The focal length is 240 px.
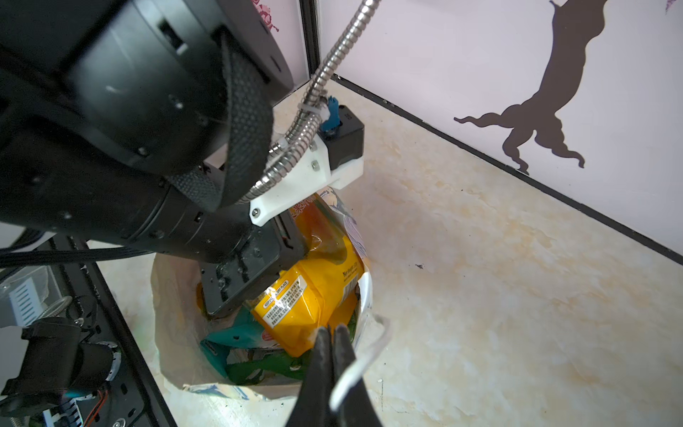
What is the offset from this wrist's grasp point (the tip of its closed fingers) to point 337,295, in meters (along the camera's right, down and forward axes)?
(0.006, 0.030, 0.126)

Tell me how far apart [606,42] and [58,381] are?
0.833 metres

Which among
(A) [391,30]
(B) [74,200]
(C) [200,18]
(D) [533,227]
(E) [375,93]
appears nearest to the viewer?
(C) [200,18]

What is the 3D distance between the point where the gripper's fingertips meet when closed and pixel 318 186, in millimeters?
98

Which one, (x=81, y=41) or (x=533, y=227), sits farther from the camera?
(x=533, y=227)

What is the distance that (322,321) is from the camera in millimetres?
209

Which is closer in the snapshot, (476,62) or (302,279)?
(302,279)

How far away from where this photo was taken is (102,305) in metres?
0.426

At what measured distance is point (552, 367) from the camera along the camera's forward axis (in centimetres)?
34.6

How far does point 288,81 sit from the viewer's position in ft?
0.307

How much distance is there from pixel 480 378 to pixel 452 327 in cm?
6.7

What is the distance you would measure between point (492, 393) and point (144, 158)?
46.6cm

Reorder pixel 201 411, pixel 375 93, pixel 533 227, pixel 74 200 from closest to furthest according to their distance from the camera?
pixel 74 200
pixel 201 411
pixel 533 227
pixel 375 93

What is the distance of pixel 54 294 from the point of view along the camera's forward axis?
440 millimetres

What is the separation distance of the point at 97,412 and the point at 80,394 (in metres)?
0.045

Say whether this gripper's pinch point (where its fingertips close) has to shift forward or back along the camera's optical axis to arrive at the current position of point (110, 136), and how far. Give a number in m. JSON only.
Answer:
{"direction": "back", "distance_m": 0.020}

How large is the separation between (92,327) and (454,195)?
700 millimetres

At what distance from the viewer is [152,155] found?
0.082 metres

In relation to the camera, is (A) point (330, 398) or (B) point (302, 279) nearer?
(A) point (330, 398)

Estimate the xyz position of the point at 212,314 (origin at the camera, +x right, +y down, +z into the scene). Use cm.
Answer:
(-7.7, 6.8, 15.5)

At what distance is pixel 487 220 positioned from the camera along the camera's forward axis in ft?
1.529

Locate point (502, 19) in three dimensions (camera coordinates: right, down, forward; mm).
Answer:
(298, -299, 417)

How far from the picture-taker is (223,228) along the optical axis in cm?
14.6

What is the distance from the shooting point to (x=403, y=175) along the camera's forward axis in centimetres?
53.2

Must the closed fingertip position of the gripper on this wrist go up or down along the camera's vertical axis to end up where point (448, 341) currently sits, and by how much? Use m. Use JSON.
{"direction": "down", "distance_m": 0.151}

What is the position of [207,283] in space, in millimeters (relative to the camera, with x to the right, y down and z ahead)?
(-84, 52, 164)

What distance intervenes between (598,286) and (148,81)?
0.613 metres
